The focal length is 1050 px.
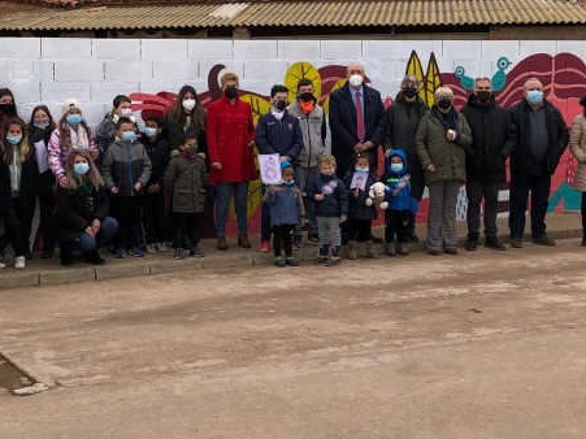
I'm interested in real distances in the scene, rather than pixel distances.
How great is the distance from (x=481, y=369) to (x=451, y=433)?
1.23m

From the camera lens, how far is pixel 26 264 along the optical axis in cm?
1014

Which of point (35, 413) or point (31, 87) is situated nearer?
point (35, 413)

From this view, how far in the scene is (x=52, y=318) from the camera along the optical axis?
8.12 meters

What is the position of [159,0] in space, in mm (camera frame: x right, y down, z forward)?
(-3004, -4914, 23154)

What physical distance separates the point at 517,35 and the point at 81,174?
12109 mm

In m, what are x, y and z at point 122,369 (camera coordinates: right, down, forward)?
(-1.07, 0.94, 6.63)

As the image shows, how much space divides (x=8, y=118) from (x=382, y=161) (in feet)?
14.5

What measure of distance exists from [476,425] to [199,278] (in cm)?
479

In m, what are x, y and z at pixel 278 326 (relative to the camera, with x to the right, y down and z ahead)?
(-0.11, 0.78, 7.79)

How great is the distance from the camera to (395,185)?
1087 centimetres

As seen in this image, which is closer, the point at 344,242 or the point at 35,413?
the point at 35,413

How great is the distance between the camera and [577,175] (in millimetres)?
11644

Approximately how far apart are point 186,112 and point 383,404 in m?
5.44

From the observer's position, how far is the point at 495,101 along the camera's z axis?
1181 centimetres

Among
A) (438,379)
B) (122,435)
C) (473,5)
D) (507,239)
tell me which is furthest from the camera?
(473,5)

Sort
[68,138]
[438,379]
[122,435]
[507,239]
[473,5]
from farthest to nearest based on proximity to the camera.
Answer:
[473,5], [507,239], [68,138], [438,379], [122,435]

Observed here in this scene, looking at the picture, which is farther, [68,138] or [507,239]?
[507,239]

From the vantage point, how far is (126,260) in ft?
34.1

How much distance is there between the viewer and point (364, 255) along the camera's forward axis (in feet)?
36.4

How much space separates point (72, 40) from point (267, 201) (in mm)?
2613

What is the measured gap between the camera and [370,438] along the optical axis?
5297 mm

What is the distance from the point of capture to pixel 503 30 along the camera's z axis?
777 inches
